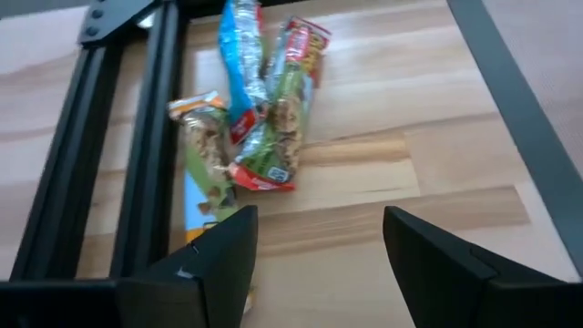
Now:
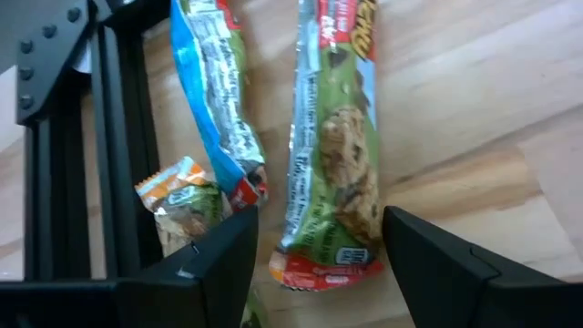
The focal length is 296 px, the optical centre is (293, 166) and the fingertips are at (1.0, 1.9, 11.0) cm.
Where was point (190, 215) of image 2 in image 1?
[210, 121]
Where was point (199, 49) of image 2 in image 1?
[240, 36]
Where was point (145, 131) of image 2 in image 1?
[178, 76]
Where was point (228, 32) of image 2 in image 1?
[258, 33]
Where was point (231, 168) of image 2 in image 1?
[245, 100]
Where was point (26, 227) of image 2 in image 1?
[61, 118]
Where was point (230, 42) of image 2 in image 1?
[259, 38]
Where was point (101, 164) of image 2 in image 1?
[144, 88]
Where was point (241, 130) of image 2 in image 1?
[258, 82]
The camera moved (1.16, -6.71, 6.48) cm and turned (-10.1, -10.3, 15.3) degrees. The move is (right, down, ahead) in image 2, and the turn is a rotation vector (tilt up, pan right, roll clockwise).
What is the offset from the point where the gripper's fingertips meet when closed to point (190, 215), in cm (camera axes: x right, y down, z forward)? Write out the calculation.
In image 1: (210, 121)
Lens distortion: small
Corrected for the turn = (210, 121) rotated by (10.1, 10.3, -15.3) degrees = (247, 86)
Disparity in y = 86 - 215 = -129 px
Pixels from centre = 86 - 166 = -80 px
Depth = (focal length * move down - pixels from centre * move ahead) / disparity = (296 * (-6.71) - (-80) * 6.48) / (-129) = (-1986.16 - (-518.4)) / (-129) = -1467.76 / (-129) = 11.4 cm
Right of the camera = (x - centre x) * depth / focal length = (190 - 293) * 11.4 / 296 = -4.0 cm
Down from the camera = (y - centre y) * depth / focal length = (215 - 166) * 11.4 / 296 = 1.9 cm
Offset = (right, down, depth) - fingertips = (-4.0, 1.9, 11.4) - (1.0, 1.9, 11.0) = (-5.0, 0.0, 0.4) cm
Between the fingers? no
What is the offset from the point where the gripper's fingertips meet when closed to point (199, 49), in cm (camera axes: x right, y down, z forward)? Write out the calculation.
In image 1: (240, 36)
Lens distortion: small
Corrected for the turn = (240, 36) rotated by (10.1, 10.3, -15.3) degrees = (249, -13)
Disparity in y = -13 - 49 = -62 px
Pixels from centre = -13 - 166 = -179 px
Depth = (focal length * move down - pixels from centre * move ahead) / disparity = (296 * (-6.71) - (-179) * 6.48) / (-62) = (-1986.16 - (-1159.92)) / (-62) = -826.24 / (-62) = 13.3 cm
Right of the camera = (x - centre x) * depth / focal length = (199 - 293) * 13.3 / 296 = -4.2 cm
Down from the camera = (y - centre y) * depth / focal length = (49 - 166) * 13.3 / 296 = -5.3 cm
Offset = (right, down, depth) - fingertips = (-4.2, -5.3, 13.3) - (1.0, 1.9, 11.0) = (-5.2, -7.2, 2.3) cm
Between the fingers? no
